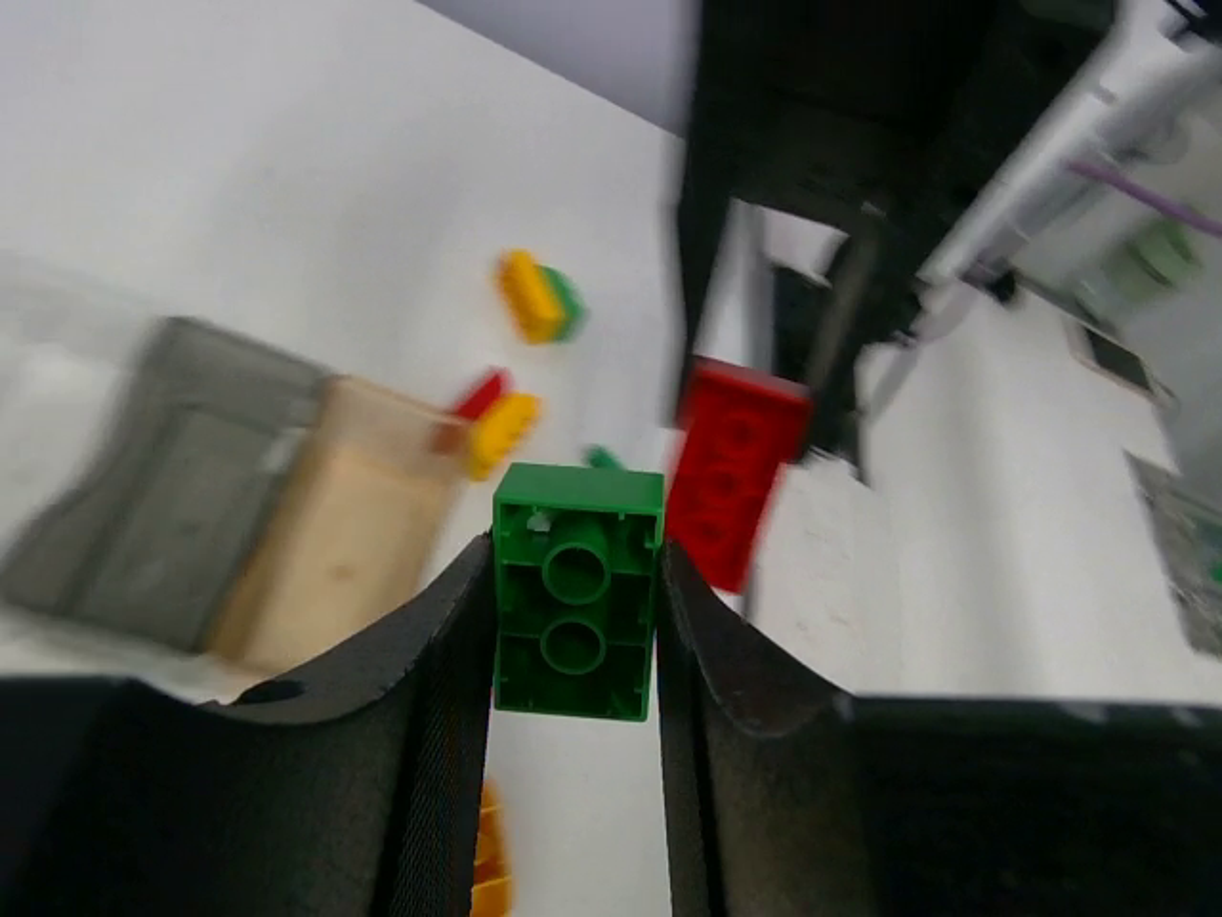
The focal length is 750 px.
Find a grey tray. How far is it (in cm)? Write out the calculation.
Pixel: (138, 553)
Edges: (93, 621), (236, 336)
Size in the image = sqrt((236 - 93)**2 + (621 - 336)**2) = 319 px
Physical size ~ 15.2 cm
Depth = focal length * physical size / size in the image = 750 * 15.2 / 319 = 35.7 cm
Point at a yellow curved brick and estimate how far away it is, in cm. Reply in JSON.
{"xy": [510, 419], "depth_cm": 47.0}
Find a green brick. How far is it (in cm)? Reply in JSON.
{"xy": [575, 530], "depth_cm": 13.7}
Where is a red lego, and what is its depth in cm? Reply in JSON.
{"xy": [745, 415], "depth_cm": 20.2}
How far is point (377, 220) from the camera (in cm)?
54.0
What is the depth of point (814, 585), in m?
0.55
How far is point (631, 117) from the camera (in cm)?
74.6
